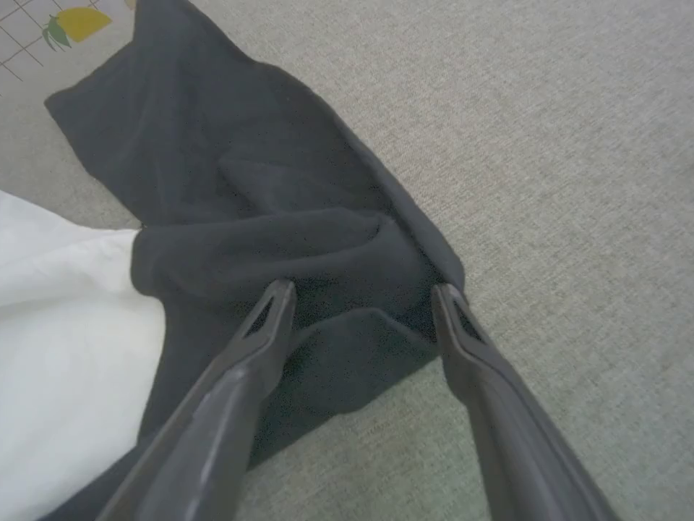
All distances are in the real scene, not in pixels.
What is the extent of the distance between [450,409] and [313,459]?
0.047 meters

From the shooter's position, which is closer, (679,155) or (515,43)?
(679,155)

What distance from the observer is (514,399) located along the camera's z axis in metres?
0.068

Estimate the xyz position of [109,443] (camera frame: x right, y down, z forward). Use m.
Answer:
(-0.085, 0.065, 0.125)

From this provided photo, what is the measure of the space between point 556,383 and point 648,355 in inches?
1.23

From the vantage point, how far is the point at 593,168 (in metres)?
0.137

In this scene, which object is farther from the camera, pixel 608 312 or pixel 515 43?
pixel 515 43

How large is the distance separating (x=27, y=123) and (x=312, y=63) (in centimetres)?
19.3

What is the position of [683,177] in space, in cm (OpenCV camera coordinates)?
(12.9, -3.2, 13.0)

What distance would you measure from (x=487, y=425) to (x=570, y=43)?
18.5 cm

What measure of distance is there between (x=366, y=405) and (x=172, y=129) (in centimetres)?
15.0

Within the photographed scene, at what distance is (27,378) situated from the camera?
140 mm

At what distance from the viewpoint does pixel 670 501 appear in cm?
9.6

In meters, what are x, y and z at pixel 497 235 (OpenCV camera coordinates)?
(0.057, -0.009, 0.132)

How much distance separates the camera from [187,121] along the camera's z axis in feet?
0.566

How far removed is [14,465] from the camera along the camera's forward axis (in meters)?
0.126

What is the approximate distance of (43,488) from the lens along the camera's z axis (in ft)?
0.397

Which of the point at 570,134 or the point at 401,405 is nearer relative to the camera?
the point at 401,405

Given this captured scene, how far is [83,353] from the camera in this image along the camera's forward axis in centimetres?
14.0

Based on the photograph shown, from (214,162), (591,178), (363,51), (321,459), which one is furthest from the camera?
(363,51)

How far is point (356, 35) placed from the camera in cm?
19.1

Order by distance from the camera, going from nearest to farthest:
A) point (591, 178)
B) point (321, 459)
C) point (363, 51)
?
point (321, 459)
point (591, 178)
point (363, 51)

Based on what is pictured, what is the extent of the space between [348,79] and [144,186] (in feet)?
0.364
